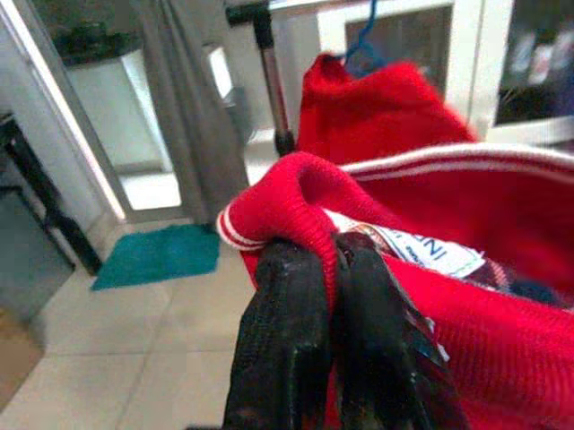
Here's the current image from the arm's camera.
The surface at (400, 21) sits 83.0 centimetres from the camera.
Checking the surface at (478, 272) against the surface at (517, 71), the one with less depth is the surface at (478, 272).
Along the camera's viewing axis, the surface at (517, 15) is 83.5 centimetres out.
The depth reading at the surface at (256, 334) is 6.2 centimetres.
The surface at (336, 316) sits 7.1 centimetres from the camera.
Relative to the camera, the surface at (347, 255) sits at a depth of 7.8 centimetres.
